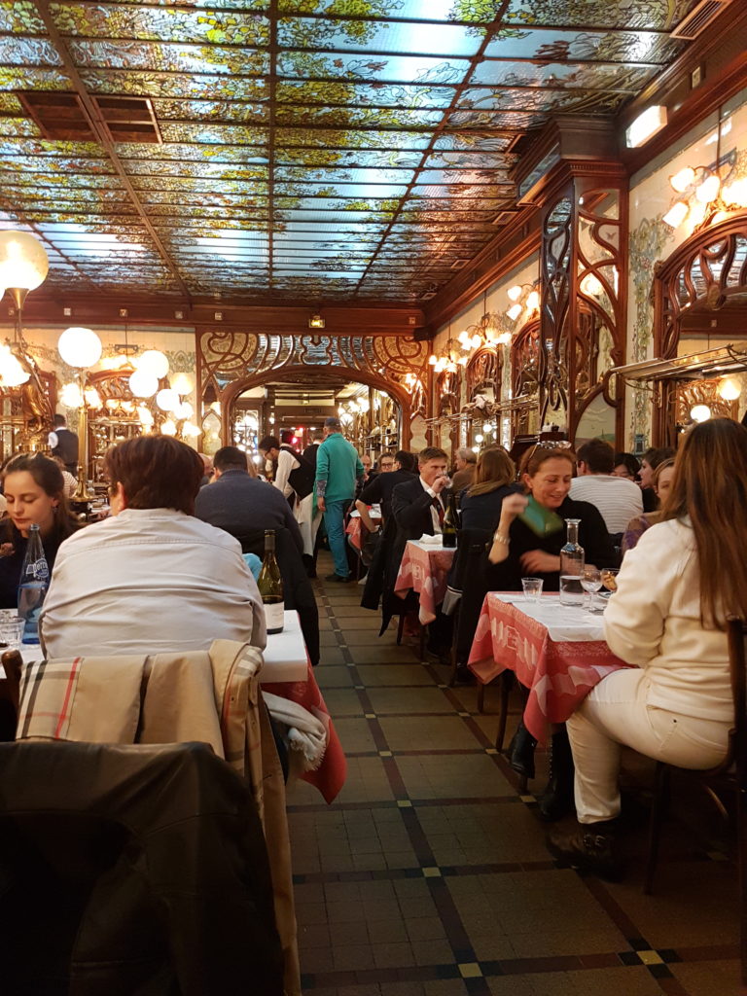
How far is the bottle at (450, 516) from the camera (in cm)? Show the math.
Endpoints: (452, 493), (448, 547)
Actual span ≈ 30.5 cm
Span in the image = √((452 - 448)² + (547 - 493)²) = 54 px
Focal length ≈ 750 px
Depth = focal length × actual span / span in the image = 750 × 30.5 / 54 = 423.6 cm
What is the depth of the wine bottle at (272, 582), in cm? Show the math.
Endpoints: (264, 533), (279, 633)
Actual span ≈ 28.3 cm
Span in the image = √((279 - 264)² + (633 - 533)²) = 101 px
Depth = focal length × actual span / span in the image = 750 × 28.3 / 101 = 210.1 cm
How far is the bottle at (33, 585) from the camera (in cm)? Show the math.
Endpoints: (39, 529), (21, 642)
Actual span ≈ 31.7 cm
Span in the image = √((39 - 21)² + (642 - 529)²) = 114 px
Depth = focal length × actual span / span in the image = 750 × 31.7 / 114 = 208.6 cm
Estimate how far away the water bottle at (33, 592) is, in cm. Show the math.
Endpoints: (39, 528), (21, 640)
Actual span ≈ 31.2 cm
Span in the image = √((39 - 21)² + (640 - 528)²) = 113 px
Depth = focal length × actual span / span in the image = 750 × 31.2 / 113 = 207.1 cm
